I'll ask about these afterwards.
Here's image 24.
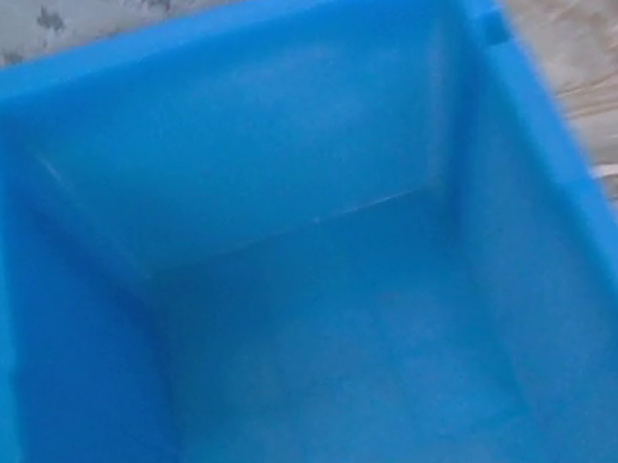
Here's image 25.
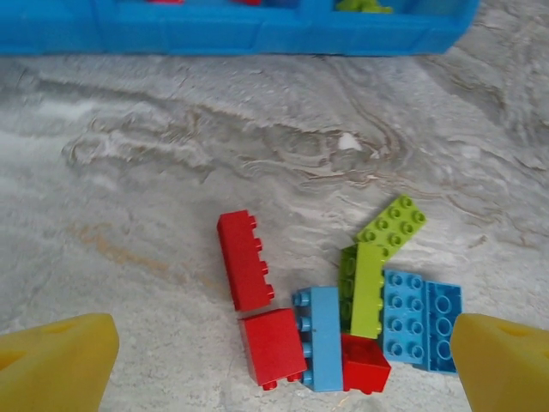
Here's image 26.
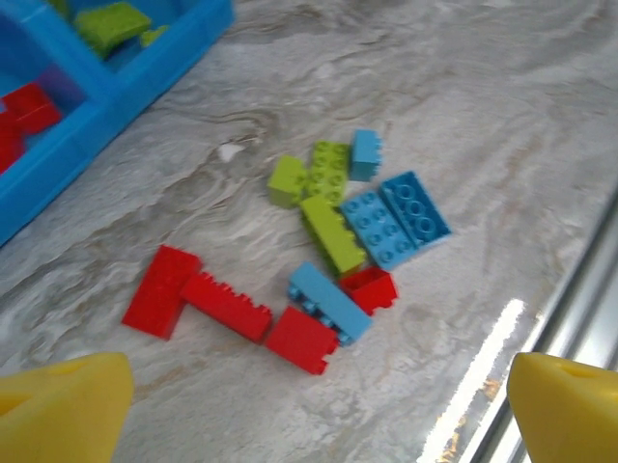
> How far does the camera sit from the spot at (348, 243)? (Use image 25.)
272 mm
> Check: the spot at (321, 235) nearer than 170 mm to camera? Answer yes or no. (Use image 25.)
no
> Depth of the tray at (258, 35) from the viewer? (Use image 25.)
259 mm
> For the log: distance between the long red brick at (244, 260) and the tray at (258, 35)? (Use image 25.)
172 mm
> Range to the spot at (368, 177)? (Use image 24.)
266 mm
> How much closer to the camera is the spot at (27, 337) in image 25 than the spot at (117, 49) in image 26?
299 mm
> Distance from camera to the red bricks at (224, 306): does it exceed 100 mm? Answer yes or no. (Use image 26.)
yes
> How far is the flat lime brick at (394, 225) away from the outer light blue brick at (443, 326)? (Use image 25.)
84 mm
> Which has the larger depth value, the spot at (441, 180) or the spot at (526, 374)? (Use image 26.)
the spot at (441, 180)
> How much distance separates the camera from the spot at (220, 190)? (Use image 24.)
249 mm
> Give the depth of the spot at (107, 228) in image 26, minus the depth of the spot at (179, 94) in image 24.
103 mm
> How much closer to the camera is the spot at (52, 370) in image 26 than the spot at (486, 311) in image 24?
175 mm
